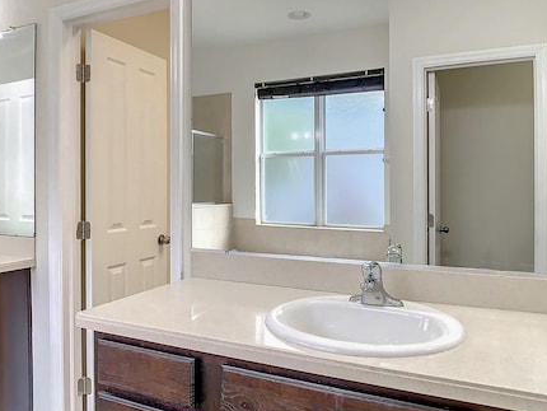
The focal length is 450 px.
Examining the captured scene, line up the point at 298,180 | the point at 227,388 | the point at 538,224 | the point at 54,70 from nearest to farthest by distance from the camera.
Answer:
the point at 227,388, the point at 538,224, the point at 298,180, the point at 54,70

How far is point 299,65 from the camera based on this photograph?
1.61 metres

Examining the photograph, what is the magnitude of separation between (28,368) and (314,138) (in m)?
1.76

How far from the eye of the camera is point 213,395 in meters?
1.14

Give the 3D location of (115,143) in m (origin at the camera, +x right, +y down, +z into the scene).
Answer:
(-0.81, -0.32, 2.27)

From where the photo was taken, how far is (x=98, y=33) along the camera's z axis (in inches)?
83.9

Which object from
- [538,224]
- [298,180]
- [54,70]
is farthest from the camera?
[54,70]

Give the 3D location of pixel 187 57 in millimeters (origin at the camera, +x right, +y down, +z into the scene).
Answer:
(-336, -577, 1723)

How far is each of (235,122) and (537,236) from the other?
1.05 m

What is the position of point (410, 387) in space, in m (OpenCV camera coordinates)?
(0.26, 0.35, 0.92)

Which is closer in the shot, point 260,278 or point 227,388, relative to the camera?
point 227,388

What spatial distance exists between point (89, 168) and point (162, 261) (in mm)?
774

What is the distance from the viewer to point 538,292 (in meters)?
1.32

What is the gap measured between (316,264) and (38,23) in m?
1.73

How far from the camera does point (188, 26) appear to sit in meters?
1.72

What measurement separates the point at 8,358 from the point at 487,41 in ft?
7.60

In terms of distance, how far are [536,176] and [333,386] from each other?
854 mm

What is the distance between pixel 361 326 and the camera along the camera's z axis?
1354 mm

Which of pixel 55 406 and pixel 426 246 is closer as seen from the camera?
pixel 426 246

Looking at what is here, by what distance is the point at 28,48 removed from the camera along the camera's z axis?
2.09 meters

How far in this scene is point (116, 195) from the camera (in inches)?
89.8

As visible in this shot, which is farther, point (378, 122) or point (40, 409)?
point (40, 409)

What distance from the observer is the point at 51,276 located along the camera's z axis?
208 cm
